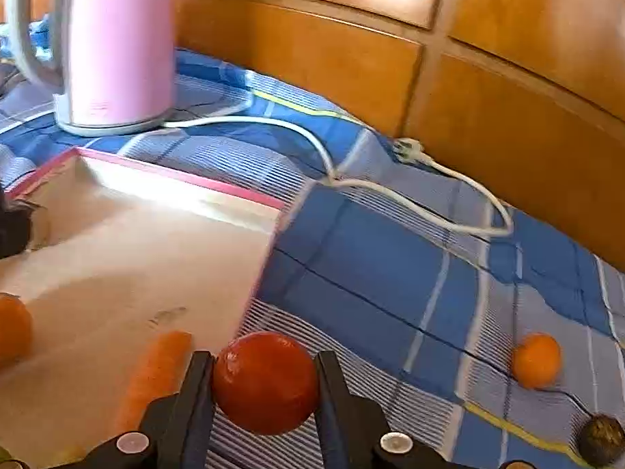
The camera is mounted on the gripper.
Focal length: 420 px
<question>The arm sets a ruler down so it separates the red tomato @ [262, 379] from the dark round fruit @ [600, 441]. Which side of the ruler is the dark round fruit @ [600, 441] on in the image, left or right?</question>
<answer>right</answer>
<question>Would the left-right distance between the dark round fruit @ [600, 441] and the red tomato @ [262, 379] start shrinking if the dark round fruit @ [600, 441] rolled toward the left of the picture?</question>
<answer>yes</answer>
